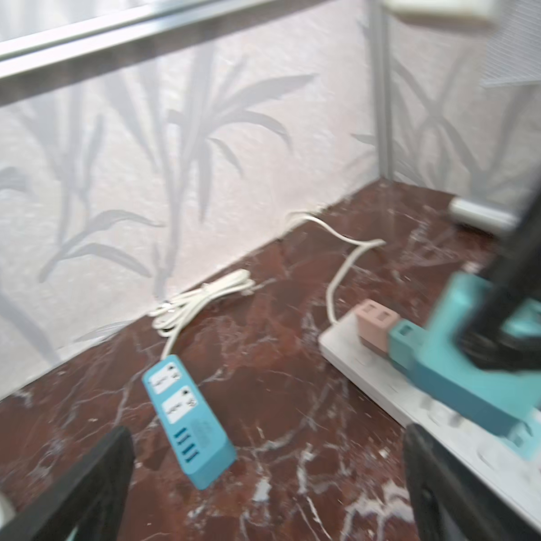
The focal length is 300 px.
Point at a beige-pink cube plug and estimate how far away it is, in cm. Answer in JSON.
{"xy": [376, 318], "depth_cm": 31.0}
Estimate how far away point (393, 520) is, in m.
0.24
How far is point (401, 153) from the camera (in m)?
0.73
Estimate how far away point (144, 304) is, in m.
0.60
